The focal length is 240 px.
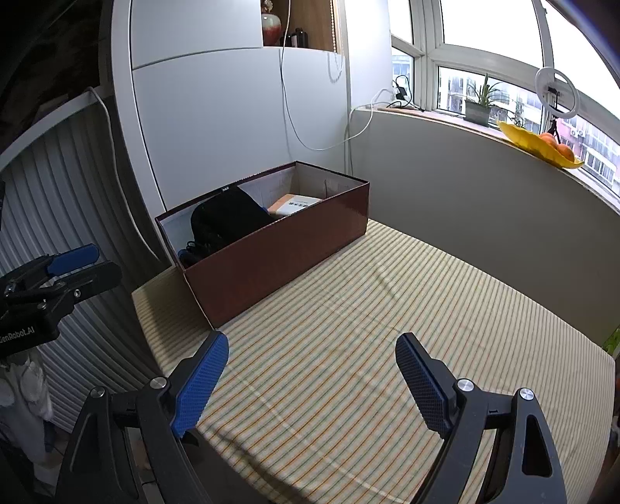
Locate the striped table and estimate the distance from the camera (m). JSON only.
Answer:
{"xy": [367, 330], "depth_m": 0.258}

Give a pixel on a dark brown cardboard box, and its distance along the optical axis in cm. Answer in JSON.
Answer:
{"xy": [271, 264], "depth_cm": 27.0}

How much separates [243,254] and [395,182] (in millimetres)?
596

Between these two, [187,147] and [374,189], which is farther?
[374,189]

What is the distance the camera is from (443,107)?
37.15 inches

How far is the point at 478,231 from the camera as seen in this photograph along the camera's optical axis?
53.7 centimetres

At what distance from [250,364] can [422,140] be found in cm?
65.6

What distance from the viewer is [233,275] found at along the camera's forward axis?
0.238 meters

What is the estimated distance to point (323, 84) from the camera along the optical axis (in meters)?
0.526

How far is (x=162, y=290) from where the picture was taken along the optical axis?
1.046ft

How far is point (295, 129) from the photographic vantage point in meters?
0.550

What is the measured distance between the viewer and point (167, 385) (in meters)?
0.065

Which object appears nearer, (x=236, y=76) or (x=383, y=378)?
(x=383, y=378)

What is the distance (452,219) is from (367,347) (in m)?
0.534

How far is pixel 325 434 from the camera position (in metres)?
0.173

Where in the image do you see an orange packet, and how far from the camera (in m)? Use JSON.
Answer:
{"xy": [292, 204], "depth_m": 0.402}

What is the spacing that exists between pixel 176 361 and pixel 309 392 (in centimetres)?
15.4

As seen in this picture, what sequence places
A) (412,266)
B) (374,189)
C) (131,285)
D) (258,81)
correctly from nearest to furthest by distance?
1. (412,266)
2. (258,81)
3. (131,285)
4. (374,189)

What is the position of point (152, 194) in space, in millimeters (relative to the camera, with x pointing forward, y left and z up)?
(373, 307, 144)

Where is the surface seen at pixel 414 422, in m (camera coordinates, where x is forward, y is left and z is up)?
(0.172, -0.096, -0.141)
